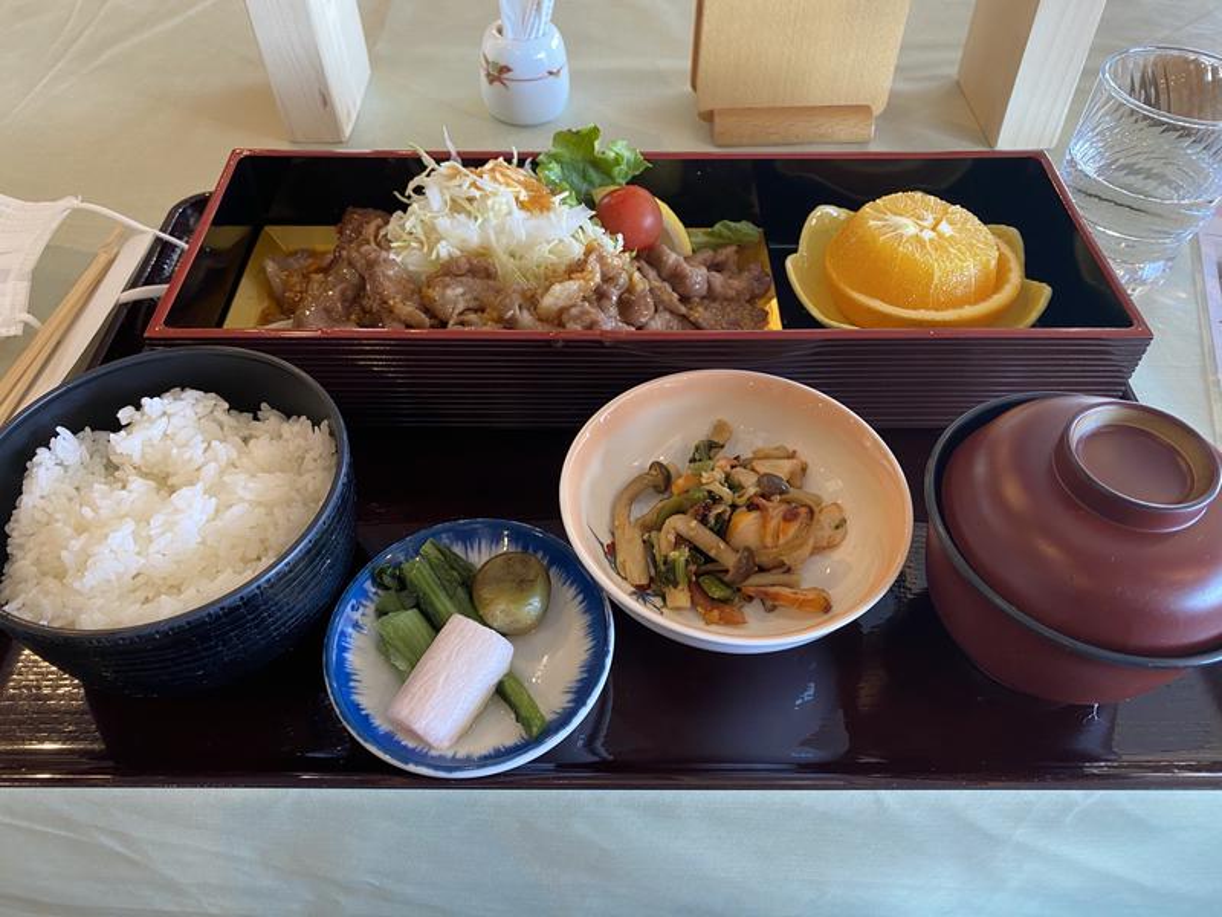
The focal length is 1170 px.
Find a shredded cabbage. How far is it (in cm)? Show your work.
Location: (491, 223)
Endpoints: (399, 211), (619, 239)
Apparent span = √((619 − 399)² + (239 − 211)²) = 222 px
Real span ≈ 8.5 cm
Distance = focal length × real span ÷ apparent span = 1170 × 8.5 ÷ 222 = 44.8 cm
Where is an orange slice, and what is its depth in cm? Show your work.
Location: (920, 265)
Endpoints: (825, 257), (1021, 274)
Apparent span = √((1021 − 825)² + (274 − 257)²) = 197 px
Real span ≈ 7.3 cm
Distance = focal length × real span ÷ apparent span = 1170 × 7.3 ÷ 197 = 43.4 cm
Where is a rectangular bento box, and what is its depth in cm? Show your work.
Location: (634, 356)
Endpoints: (168, 295), (1131, 303)
Apparent span = √((1131 − 168)² + (303 − 295)²) = 963 px
Real span ≈ 33.9 cm
Distance = focal length × real span ÷ apparent span = 1170 × 33.9 ÷ 963 = 41.2 cm
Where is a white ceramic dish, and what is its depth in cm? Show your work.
Location: (753, 425)
Endpoints: (570, 447), (909, 538)
Apparent span = √((909 − 570)² + (538 − 447)²) = 351 px
Real span ≈ 11.5 cm
Distance = focal length × real span ÷ apparent span = 1170 × 11.5 ÷ 351 = 38.3 cm
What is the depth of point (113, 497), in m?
0.35
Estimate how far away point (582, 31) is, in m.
0.64
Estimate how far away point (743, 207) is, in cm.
49.2
